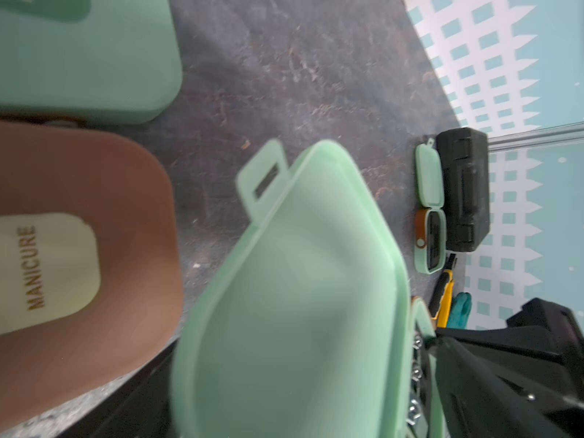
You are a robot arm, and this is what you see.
**Find which of the brown case located at x=74, y=171 and the spot at pixel x=486, y=160 lies farther from the camera.
A: the brown case located at x=74, y=171 B: the spot at pixel x=486, y=160**
B: the spot at pixel x=486, y=160

**Can you tell if the spot at pixel x=422, y=100 is closer to the camera than the spot at pixel x=495, y=152?
A: Yes B: No**
A: Yes

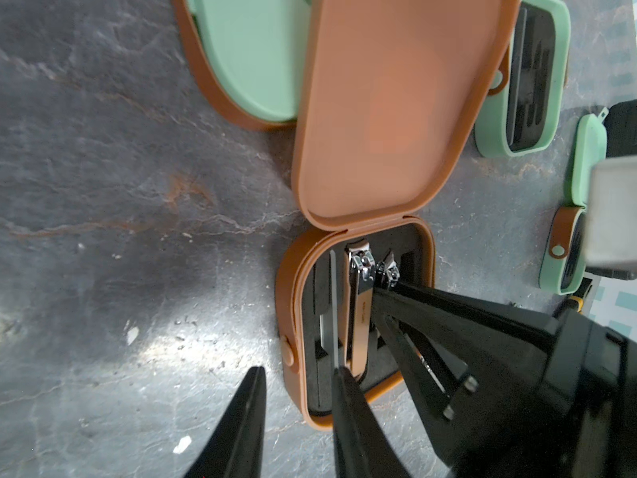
**Find which of the spot at pixel x=119, y=406 and the mint case located at x=251, y=62 lies farther from the camera.
A: the mint case located at x=251, y=62 B: the spot at pixel x=119, y=406**
B: the spot at pixel x=119, y=406

**Can you tell if the spot at pixel x=425, y=66 is closer to the camera than the spot at pixel x=89, y=378?
A: Yes B: No**
B: No

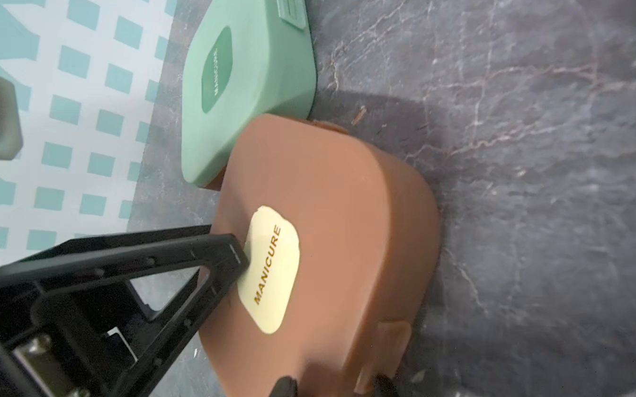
**Find which of the spot at pixel x=232, y=57 and the brown case located at x=332, y=221 lies farther from the camera.
A: the brown case located at x=332, y=221 B: the spot at pixel x=232, y=57**
B: the spot at pixel x=232, y=57

**Can you tell if the spot at pixel x=407, y=256 is closer to the camera than the spot at pixel x=257, y=179?
A: No B: Yes**
B: Yes

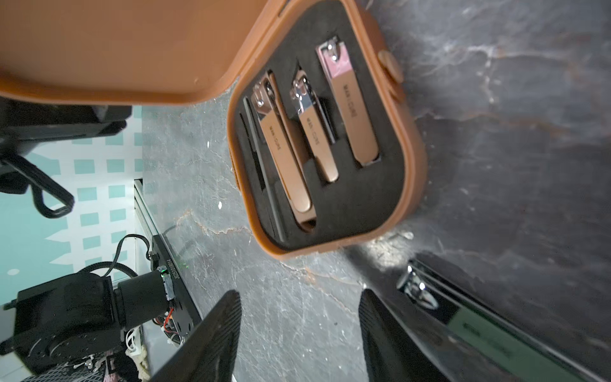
**Can you tell if the spot at pixel x=216, y=248 is closer to the camera than the spot at pixel x=464, y=23?
A: No B: Yes**
A: No

